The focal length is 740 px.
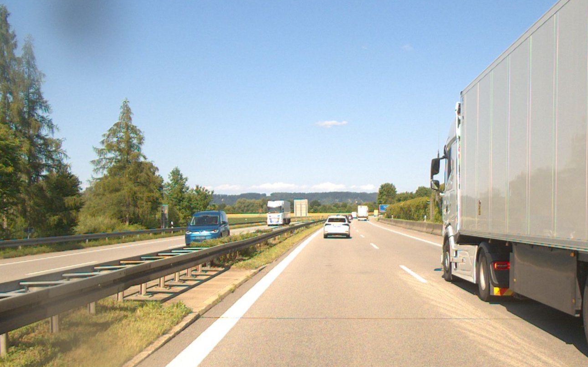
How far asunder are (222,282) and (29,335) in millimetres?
7000

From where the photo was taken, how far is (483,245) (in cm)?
1350

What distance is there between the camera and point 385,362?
7515mm

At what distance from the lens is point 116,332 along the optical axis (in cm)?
861

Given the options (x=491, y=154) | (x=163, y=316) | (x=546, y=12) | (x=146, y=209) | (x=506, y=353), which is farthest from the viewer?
(x=146, y=209)

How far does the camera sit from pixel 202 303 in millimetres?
11762

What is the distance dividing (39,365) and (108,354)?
80 centimetres

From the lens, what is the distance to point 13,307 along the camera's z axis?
6802 millimetres

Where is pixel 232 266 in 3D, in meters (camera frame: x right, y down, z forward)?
(-1.62, 2.10, 19.65)

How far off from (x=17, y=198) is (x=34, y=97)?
13.2m

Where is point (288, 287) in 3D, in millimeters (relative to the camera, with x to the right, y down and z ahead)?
(-111, 2035, 15044)

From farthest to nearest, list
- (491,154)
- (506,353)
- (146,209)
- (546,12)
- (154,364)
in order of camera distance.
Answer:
(146,209) → (491,154) → (546,12) → (506,353) → (154,364)

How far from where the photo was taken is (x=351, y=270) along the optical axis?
64.7 feet

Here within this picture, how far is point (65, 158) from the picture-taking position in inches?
1976

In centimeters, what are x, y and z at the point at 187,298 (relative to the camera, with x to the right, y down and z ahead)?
(-175, 183, 1234)

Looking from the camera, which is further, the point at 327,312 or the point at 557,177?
the point at 327,312

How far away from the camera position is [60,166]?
4966 cm

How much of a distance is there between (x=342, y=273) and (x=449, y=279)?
2995 mm

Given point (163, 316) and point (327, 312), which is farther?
point (327, 312)

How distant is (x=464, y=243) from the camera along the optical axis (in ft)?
50.5

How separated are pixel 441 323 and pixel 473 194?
455 cm

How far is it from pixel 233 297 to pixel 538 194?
5954 mm

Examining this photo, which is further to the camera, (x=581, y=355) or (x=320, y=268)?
(x=320, y=268)
